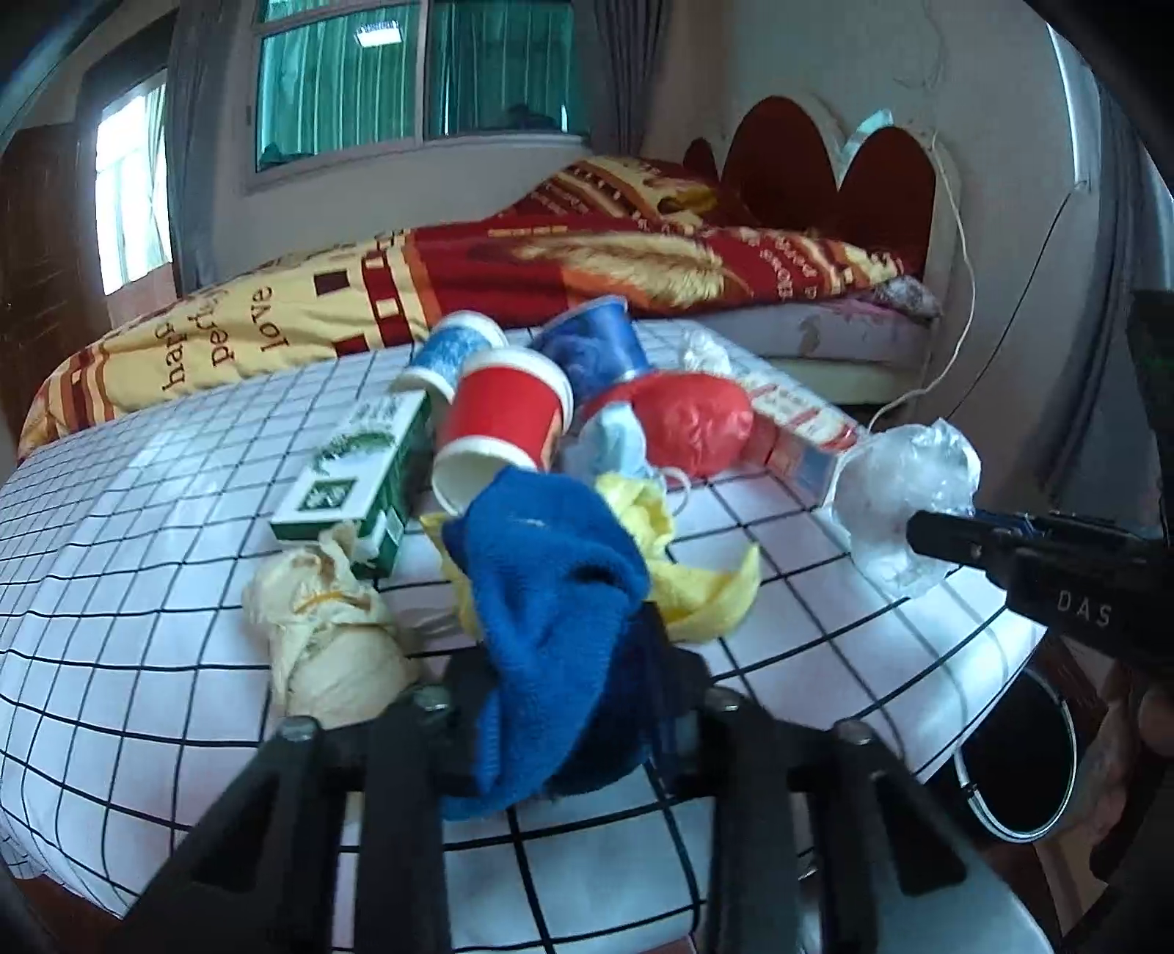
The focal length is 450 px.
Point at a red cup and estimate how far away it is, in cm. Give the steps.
Position in the image: (511, 412)
Opposite edges: (447, 417), (552, 452)
Size in pixels = sqrt((552 - 447)**2 + (452 - 417)**2) = 111 px
Physical size ~ 5.4 cm
Depth = focal length * physical size / size in pixels = 450 * 5.4 / 111 = 21.9 cm
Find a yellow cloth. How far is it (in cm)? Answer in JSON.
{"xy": [703, 604], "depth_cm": 15.6}
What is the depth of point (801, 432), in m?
0.233
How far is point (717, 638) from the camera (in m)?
0.165
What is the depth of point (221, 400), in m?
0.385
